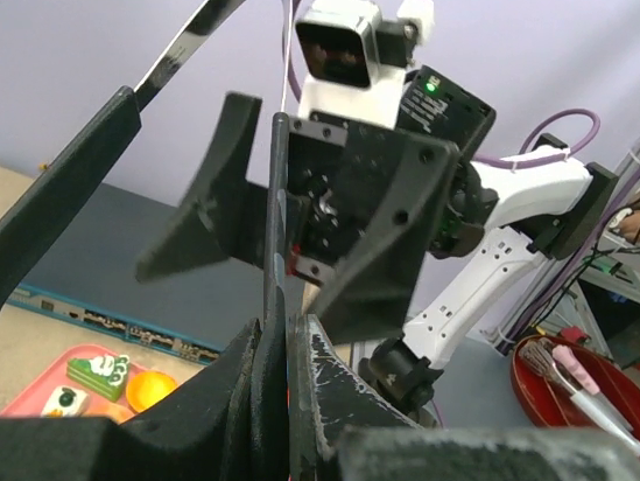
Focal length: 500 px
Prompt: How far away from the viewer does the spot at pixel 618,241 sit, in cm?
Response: 84cm

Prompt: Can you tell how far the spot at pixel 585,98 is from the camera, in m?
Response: 0.74m

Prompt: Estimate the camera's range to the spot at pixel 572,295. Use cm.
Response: 123cm

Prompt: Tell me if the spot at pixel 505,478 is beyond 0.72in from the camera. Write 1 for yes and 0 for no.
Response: 1

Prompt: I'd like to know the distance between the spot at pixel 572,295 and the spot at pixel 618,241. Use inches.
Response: 17in

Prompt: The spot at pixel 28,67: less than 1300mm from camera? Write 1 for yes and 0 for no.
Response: 1

